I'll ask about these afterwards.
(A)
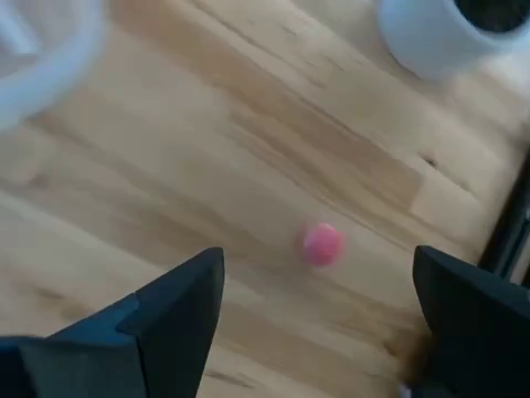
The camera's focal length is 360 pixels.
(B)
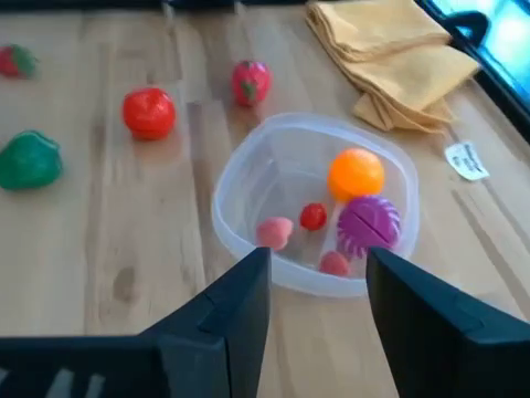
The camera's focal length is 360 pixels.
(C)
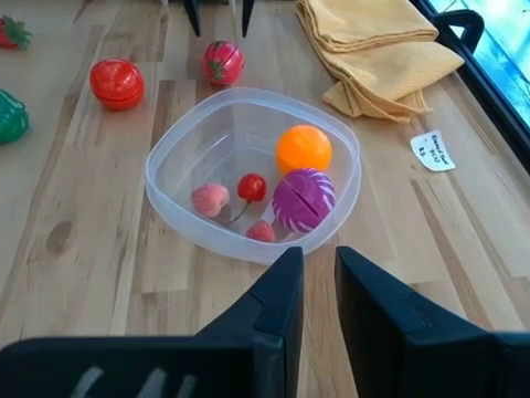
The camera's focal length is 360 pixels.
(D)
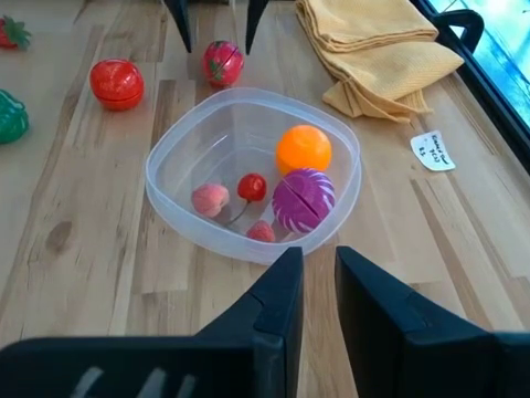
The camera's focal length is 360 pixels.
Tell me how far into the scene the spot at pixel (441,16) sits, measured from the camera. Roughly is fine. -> In this image, the depth of the spot at pixel (441,16) is roughly 55cm.
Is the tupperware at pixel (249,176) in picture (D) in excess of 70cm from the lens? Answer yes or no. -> No
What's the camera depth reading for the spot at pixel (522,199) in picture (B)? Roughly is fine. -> The spot at pixel (522,199) in picture (B) appears at a camera distance of 38cm.
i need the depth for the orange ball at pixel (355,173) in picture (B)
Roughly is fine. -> The depth at the orange ball at pixel (355,173) in picture (B) is 33cm.
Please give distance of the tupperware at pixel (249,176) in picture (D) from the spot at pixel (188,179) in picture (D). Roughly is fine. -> The distance of the tupperware at pixel (249,176) in picture (D) from the spot at pixel (188,179) in picture (D) is about 7cm.
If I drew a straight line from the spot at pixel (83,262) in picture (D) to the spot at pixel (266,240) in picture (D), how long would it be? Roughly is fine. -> The straight-line distance between the spot at pixel (83,262) in picture (D) and the spot at pixel (266,240) in picture (D) is 15cm.
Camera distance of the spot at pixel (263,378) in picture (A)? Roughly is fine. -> From where the picture was taken, the spot at pixel (263,378) in picture (A) is about 27cm away.
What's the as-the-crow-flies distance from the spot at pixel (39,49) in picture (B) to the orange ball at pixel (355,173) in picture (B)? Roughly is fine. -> The distance of the spot at pixel (39,49) in picture (B) from the orange ball at pixel (355,173) in picture (B) is about 46cm.
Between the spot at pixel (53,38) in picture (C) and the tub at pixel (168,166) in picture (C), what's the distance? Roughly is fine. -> The straight-line distance between the spot at pixel (53,38) in picture (C) and the tub at pixel (168,166) in picture (C) is 31cm.
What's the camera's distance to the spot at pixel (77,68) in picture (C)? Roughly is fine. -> The spot at pixel (77,68) in picture (C) is at a depth of 47cm.
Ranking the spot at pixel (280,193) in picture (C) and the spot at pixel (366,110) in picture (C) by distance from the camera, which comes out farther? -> When the spot at pixel (280,193) in picture (C) and the spot at pixel (366,110) in picture (C) are compared by camera distance, the farther is the spot at pixel (366,110) in picture (C).
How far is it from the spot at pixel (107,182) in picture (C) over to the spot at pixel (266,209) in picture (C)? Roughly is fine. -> The estimated distance from the spot at pixel (266,209) in picture (C) to the spot at pixel (107,182) in picture (C) is 16cm.
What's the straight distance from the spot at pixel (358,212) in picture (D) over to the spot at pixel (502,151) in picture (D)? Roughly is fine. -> Going straight from the spot at pixel (358,212) in picture (D) to the spot at pixel (502,151) in picture (D) covers 21cm.
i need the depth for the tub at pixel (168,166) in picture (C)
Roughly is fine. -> The tub at pixel (168,166) in picture (C) is at a depth of 37cm.
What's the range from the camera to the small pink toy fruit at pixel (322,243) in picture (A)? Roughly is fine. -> The small pink toy fruit at pixel (322,243) in picture (A) appears at a camera distance of 28cm.
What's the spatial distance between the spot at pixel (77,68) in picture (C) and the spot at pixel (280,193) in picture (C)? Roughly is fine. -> In the real scene, the spot at pixel (77,68) in picture (C) and the spot at pixel (280,193) in picture (C) are separated by 34cm, point to point.
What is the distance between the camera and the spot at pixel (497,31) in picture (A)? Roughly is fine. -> The depth of the spot at pixel (497,31) in picture (A) is 24cm.
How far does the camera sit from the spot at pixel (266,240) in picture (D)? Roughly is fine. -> The camera is separated from the spot at pixel (266,240) in picture (D) by 31cm.
